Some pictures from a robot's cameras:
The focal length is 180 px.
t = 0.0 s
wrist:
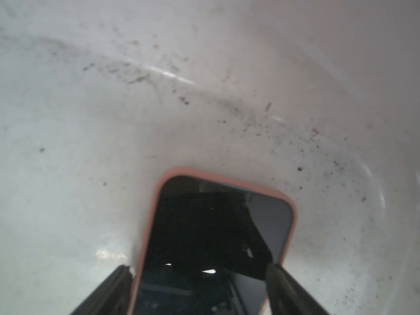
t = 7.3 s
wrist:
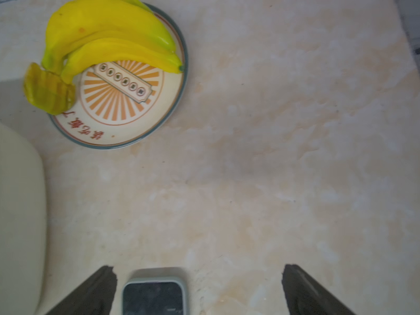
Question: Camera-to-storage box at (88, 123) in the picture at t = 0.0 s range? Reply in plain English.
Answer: Close to 7.9 centimeters.

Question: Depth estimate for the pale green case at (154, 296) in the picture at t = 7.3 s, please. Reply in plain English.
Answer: Somewhere near 19.0 centimeters.

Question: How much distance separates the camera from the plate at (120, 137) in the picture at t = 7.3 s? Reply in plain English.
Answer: Roughly 22.1 centimeters from the viewpoint.

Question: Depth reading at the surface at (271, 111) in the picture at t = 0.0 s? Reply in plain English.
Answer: 8.7 centimeters or so.

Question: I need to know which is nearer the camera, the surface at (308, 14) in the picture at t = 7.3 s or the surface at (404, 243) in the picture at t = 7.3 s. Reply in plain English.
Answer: The surface at (404, 243) in the picture at t = 7.3 s.

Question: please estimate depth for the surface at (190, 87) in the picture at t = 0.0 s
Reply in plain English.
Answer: Roughly 8.0 centimeters.

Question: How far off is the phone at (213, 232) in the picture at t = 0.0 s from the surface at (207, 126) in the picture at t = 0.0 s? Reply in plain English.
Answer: Around 5.2 centimeters, point to point.

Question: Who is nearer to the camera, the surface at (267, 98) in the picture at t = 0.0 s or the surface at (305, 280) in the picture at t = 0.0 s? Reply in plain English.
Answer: The surface at (267, 98) in the picture at t = 0.0 s is closer.

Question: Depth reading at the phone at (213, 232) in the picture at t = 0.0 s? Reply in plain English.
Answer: 9.3 centimeters.

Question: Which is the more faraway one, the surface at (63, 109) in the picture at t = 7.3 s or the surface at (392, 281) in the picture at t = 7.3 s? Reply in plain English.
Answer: The surface at (63, 109) in the picture at t = 7.3 s is further away.

